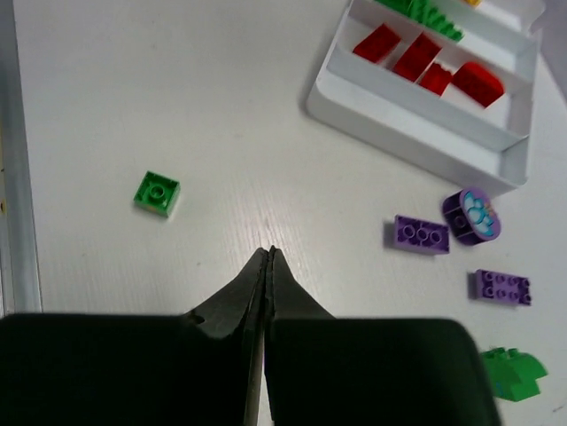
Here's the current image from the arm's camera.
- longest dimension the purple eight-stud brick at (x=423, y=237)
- 61 millimeters.
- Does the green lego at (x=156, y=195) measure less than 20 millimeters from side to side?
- No.
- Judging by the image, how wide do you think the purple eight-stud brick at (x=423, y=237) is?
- 35 millimeters.
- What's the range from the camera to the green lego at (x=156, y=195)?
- 332 millimeters.
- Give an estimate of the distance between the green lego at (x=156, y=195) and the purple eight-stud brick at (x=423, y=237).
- 279 millimeters.
